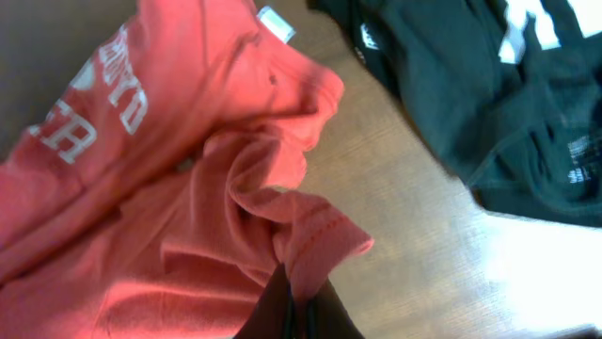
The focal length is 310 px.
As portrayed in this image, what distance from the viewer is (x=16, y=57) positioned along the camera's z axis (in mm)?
350

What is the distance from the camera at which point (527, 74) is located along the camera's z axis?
0.713 ft

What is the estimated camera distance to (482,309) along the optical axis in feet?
0.924

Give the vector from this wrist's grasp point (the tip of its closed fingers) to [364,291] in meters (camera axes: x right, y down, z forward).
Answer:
(0.066, 0.087, 0.207)

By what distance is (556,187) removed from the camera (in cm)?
23.2

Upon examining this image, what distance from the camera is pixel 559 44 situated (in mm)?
217

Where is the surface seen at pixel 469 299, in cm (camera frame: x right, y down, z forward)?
(16.0, 12.2, 28.2)

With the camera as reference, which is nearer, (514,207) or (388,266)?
(514,207)

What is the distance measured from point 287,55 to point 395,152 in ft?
0.428

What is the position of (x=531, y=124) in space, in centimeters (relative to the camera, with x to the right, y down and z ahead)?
(16.6, -3.1, 21.4)

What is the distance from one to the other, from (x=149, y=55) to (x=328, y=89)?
0.170 m

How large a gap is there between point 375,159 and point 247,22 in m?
0.169

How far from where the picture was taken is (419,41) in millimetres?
223

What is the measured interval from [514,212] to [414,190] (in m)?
0.081

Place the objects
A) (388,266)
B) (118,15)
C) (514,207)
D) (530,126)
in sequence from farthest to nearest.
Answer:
(118,15), (388,266), (514,207), (530,126)

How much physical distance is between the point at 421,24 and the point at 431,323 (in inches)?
10.53

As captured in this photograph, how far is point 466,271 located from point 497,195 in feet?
0.252

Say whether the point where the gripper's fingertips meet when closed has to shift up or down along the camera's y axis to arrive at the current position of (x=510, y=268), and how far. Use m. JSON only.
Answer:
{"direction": "down", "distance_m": 0.055}

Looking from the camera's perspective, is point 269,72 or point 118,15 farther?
point 118,15

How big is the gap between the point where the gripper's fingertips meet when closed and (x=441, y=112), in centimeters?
20.5

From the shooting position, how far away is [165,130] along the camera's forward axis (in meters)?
0.296

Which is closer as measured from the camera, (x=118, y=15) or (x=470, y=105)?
(x=470, y=105)

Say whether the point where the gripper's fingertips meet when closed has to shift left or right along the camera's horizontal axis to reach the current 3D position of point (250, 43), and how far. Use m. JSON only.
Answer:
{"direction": "left", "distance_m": 0.042}

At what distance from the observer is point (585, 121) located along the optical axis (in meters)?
0.223

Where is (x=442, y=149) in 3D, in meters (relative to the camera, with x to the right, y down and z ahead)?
(0.123, -0.017, 0.259)

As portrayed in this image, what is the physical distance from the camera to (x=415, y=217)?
28.2cm

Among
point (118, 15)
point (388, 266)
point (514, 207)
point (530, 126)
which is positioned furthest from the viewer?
point (118, 15)
